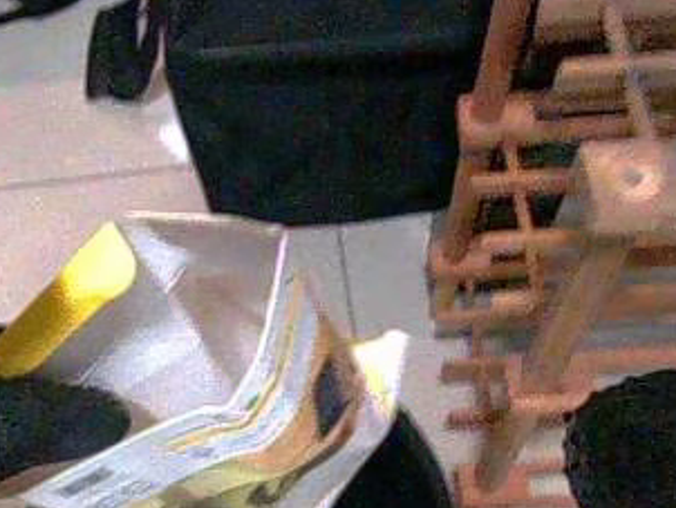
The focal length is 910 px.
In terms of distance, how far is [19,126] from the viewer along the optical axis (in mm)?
900

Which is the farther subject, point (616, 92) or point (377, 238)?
point (377, 238)

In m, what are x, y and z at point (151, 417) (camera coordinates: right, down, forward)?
(-0.048, 0.042, 0.223)

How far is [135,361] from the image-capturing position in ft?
0.711

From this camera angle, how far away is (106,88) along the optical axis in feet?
3.001

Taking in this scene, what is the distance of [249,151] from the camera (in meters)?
0.763

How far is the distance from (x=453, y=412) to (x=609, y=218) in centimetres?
42.8

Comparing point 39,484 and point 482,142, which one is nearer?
point 39,484

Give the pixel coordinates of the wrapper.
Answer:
[222,399]

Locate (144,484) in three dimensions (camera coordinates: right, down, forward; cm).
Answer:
(-5.2, 6.2, 23.3)

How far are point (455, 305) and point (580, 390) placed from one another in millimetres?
296

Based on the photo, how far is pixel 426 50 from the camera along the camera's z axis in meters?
0.664

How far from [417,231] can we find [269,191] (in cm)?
14.2

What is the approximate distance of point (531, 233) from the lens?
0.542m

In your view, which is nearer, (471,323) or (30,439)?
(30,439)

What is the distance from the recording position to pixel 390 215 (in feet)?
2.795

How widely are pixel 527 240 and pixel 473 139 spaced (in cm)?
8.8

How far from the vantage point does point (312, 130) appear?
744 millimetres
